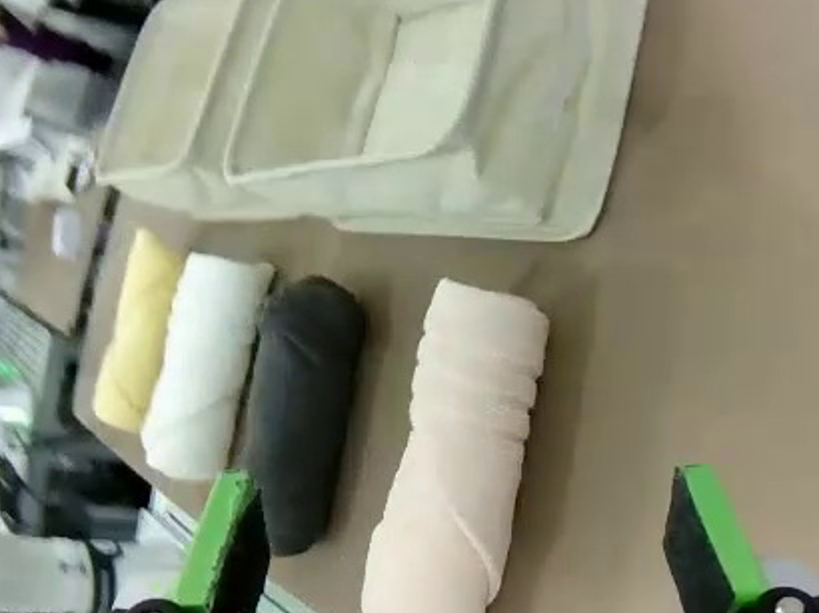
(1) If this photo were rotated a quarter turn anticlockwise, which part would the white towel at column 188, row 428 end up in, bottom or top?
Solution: bottom
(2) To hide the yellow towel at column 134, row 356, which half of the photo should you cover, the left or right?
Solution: left
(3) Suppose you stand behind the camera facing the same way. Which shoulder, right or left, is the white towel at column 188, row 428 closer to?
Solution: left
